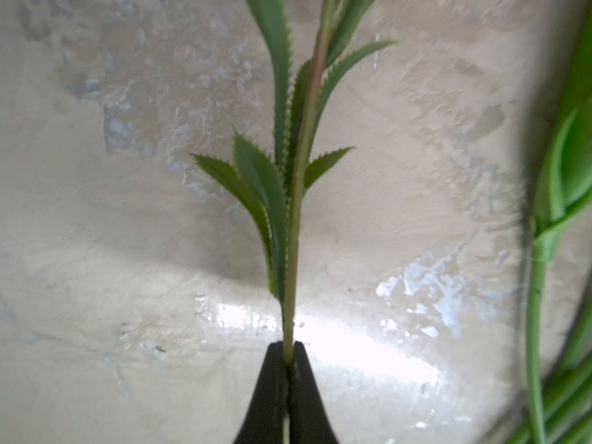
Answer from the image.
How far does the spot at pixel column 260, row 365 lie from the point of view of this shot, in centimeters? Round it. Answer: 13 centimeters
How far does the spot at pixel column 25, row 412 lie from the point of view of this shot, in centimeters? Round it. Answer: 13 centimeters
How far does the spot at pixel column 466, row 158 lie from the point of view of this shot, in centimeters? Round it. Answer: 11 centimeters
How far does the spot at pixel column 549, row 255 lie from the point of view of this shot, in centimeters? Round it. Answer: 11 centimeters
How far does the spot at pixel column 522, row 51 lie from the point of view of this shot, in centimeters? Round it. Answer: 10 centimeters
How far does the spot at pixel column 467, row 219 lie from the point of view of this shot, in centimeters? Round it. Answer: 12 centimeters
